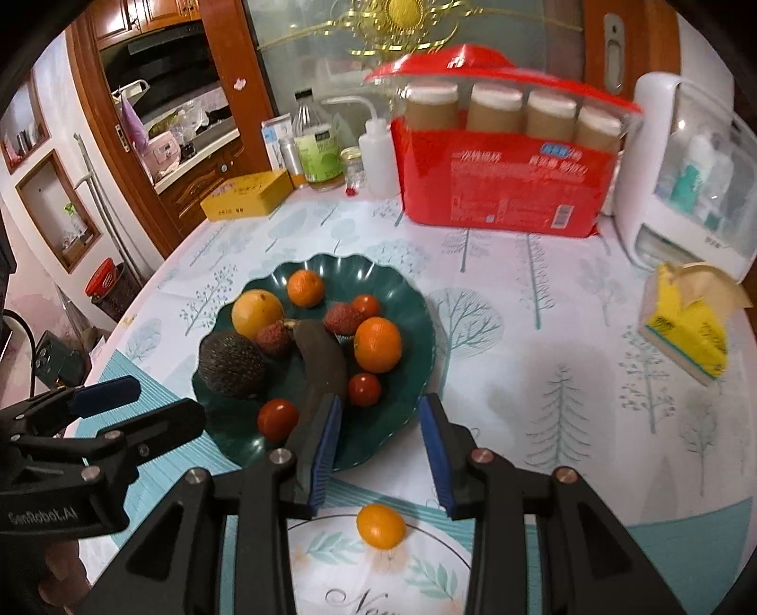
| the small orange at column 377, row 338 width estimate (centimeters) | 3.8 |
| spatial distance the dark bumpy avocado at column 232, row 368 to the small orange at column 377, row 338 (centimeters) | 12.3 |
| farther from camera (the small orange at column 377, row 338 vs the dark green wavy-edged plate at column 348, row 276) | dark green wavy-edged plate |
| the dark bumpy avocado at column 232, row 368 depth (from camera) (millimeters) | 216 |
